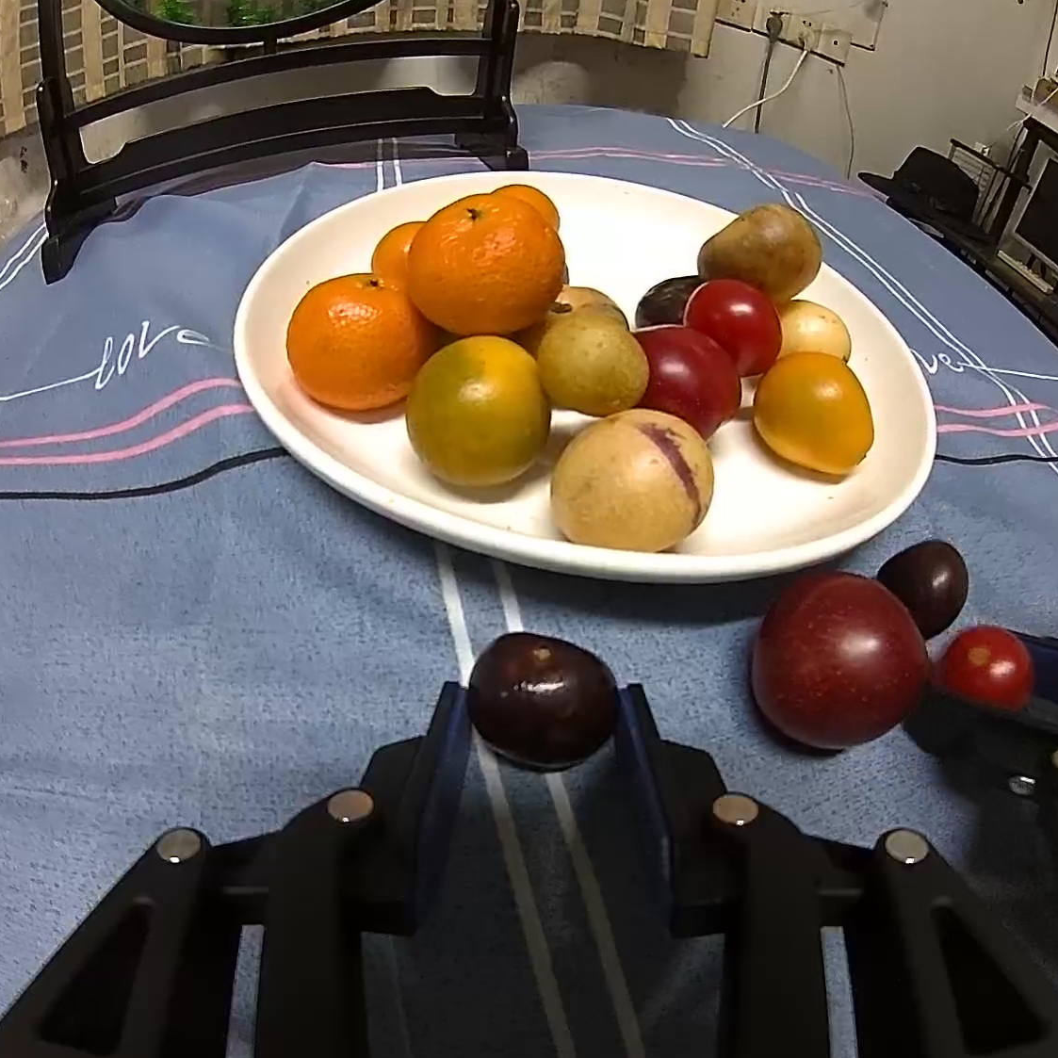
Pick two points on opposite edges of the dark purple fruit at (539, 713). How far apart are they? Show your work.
True span ≈ 2.7 cm
Opposite edges: (529, 767), (555, 638)
Apparent span = √((555 − 529)² + (767 − 638)²) = 132 px
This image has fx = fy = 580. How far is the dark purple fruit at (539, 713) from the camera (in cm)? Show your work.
Distance from the camera = focal length × true span ÷ apparent span = 580 × 2.7 ÷ 132 = 11.9 cm
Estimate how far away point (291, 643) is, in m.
0.13
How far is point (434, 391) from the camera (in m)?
0.14
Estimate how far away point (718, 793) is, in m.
0.08
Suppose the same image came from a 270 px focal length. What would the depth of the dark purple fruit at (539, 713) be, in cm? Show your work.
Distance from the camera = focal length × true span ÷ apparent span = 270 × 2.7 ÷ 132 = 5.5 cm
